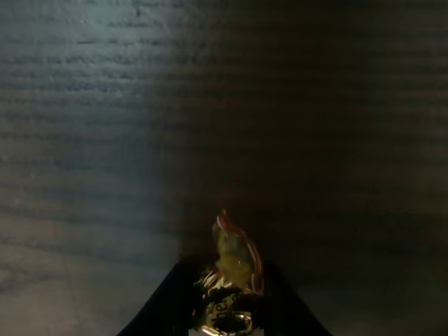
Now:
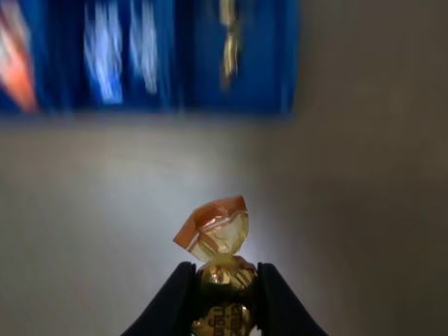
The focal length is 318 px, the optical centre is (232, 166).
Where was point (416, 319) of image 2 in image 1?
out of view
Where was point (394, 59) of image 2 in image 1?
out of view
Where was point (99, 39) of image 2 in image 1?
out of view
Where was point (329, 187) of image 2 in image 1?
out of view
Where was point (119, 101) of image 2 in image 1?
out of view
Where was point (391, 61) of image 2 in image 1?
out of view
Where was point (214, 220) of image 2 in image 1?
moved
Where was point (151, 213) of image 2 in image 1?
out of view
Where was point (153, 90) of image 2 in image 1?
out of view
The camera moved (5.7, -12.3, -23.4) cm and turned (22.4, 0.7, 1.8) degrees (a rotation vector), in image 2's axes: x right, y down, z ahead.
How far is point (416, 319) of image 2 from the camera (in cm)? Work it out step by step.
In image 1: out of view, so can't triangulate
Estimated depth ≈ 30.9 cm
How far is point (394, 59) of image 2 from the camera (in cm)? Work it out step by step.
In image 1: out of view, so can't triangulate
Estimated depth ≈ 30.9 cm
